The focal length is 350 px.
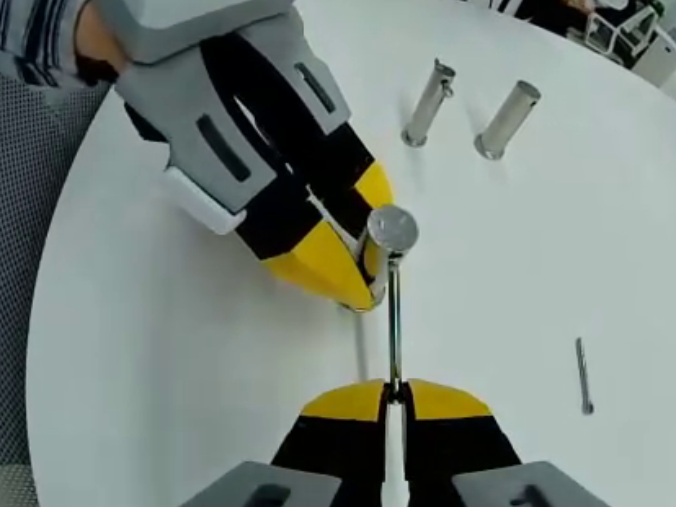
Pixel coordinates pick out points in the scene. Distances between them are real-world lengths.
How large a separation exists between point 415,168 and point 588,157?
0.673 ft

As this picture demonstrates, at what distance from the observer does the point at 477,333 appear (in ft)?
0.573

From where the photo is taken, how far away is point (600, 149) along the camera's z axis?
28.0 centimetres

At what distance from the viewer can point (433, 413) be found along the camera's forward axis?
0.290ft

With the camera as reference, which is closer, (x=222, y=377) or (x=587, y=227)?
(x=222, y=377)

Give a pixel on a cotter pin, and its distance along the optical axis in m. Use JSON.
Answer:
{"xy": [394, 320], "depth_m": 0.132}

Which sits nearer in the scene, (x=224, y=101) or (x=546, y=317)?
(x=224, y=101)

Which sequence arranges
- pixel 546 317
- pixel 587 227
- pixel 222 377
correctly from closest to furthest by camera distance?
1. pixel 222 377
2. pixel 546 317
3. pixel 587 227

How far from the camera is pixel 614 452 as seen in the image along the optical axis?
14.5cm

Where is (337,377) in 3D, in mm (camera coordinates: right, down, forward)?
(-1, 59, 156)

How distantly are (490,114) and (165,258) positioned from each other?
10.76 inches

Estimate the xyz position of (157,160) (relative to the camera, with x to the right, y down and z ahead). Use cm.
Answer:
(-11.7, -5.7, 19.4)

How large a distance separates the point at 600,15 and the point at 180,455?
8.953 ft

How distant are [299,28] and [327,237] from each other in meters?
0.091

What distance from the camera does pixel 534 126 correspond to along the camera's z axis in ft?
0.884

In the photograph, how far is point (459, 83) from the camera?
0.276 metres

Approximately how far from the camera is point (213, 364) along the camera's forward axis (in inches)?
5.92

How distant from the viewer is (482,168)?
0.230m
